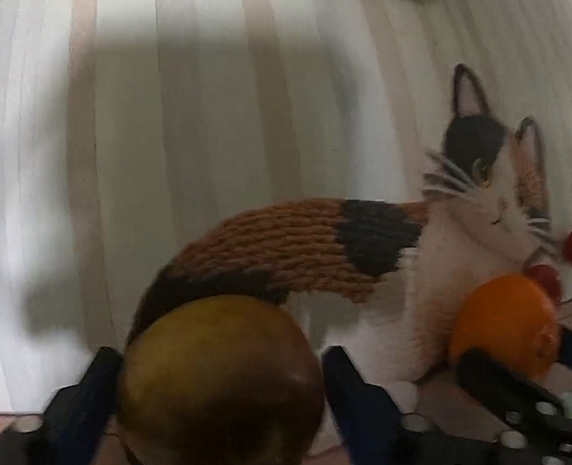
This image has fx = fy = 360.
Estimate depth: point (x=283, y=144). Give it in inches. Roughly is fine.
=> 6
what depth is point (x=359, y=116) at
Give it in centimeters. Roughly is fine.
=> 16
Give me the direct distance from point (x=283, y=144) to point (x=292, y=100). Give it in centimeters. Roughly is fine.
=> 2
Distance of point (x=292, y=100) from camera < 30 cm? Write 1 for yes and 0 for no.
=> 1
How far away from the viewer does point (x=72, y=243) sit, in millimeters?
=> 118
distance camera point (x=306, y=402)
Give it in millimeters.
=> 89
